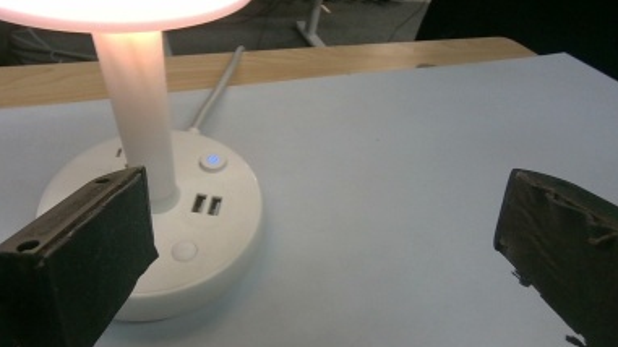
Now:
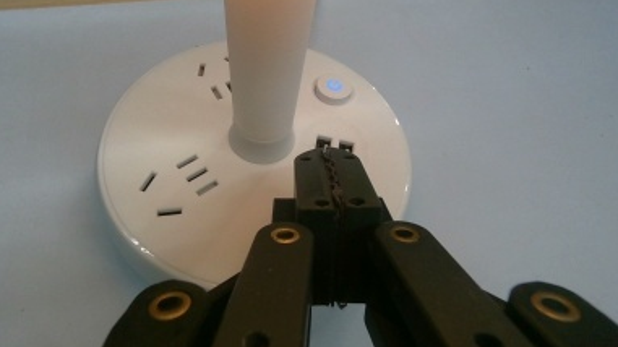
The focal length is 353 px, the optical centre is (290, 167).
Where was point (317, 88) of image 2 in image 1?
[200, 161]
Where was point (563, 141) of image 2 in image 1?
[396, 191]
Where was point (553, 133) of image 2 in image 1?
[389, 186]
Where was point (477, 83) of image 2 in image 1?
[338, 152]
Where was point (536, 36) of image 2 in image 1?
[386, 117]
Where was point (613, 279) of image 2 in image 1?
[416, 284]
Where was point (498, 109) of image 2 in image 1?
[351, 170]
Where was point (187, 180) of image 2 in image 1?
hidden
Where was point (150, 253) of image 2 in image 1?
hidden
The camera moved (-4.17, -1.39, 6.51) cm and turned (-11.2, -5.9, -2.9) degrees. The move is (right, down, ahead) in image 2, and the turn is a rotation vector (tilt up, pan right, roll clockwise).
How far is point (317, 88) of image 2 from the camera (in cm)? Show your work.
In image 1: (200, 161)
Lens distortion: small
Corrected for the turn = (200, 161) rotated by (11.2, 5.9, 2.9) degrees = (238, 88)
Parallax in x = 238 − 317 = -79 px
Pixels from centre = 238 − 290 = -52 px
Depth = (focal length × move right − pixels from centre × move ahead) / parallax = (353 × (-4.17) − (-52) × 6.51) / (-79) = (-1472.01 − (-338.52)) / (-79) = -1133.49 / (-79) = 14.3 cm
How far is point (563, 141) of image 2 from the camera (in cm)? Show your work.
In image 1: (396, 191)
Lens distortion: small
Corrected for the turn = (396, 191) rotated by (11.2, 5.9, 2.9) degrees = (438, 128)
Parallax in x = 438 − 563 = -125 px
Pixels from centre = 438 − 290 = 148 px
Depth = (focal length × move right − pixels from centre × move ahead) / parallax = (353 × (-4.17) − 148 × 6.51) / (-125) = (-1472.01 − 963.48) / (-125) = -2435.49 / (-125) = 19.5 cm
